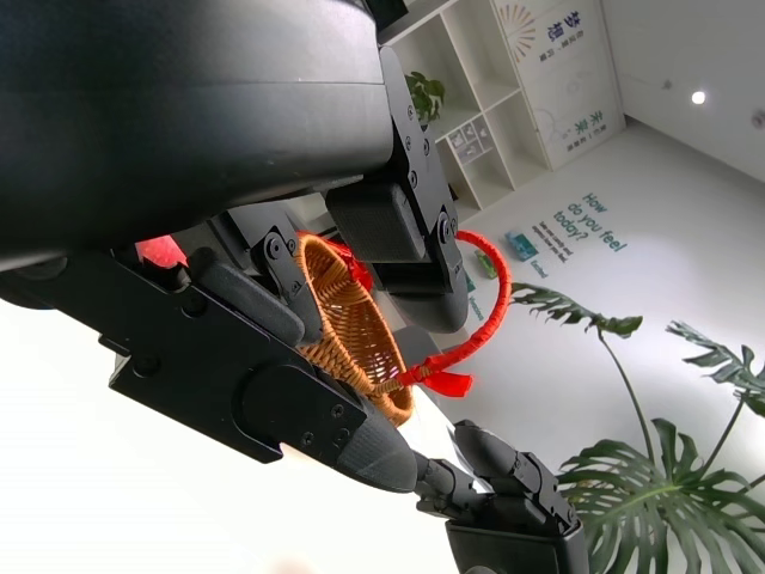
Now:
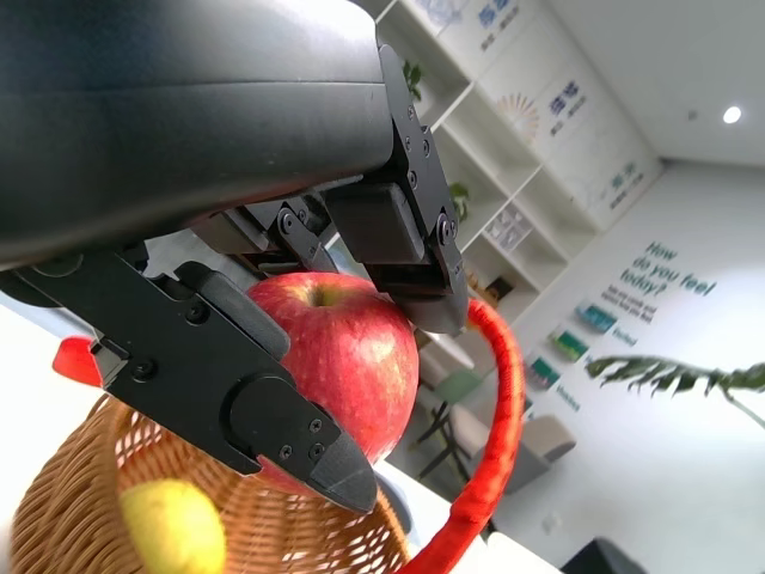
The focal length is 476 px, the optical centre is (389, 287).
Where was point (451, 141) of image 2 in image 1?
[443, 33]
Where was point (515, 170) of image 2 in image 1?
[495, 85]
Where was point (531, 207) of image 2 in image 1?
[497, 127]
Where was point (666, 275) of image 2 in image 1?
[591, 225]
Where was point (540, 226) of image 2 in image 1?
[500, 148]
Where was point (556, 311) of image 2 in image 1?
[489, 231]
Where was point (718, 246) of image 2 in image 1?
[641, 213]
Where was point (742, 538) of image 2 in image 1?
[569, 439]
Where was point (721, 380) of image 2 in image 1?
[599, 323]
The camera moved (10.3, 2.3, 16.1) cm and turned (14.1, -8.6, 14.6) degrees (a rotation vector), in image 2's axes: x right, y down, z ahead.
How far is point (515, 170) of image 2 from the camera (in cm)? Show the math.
Match in image 1: (495, 85)
Lens distortion: small
With the camera's turn undone = (495, 85) rotated by (-14.1, 8.6, -14.6) degrees = (523, 179)
Shift in y = 179 − 170 = 9 px, too small to triangulate
Estimated depth ≈ 376.4 cm
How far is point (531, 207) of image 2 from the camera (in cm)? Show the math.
Match in image 1: (497, 127)
Lens distortion: small
With the camera's turn undone = (497, 127) rotated by (-14.1, 8.6, -14.6) degrees = (537, 215)
Shift in y = 215 − 207 = 8 px, too small to triangulate
Estimated depth ≈ 385.5 cm
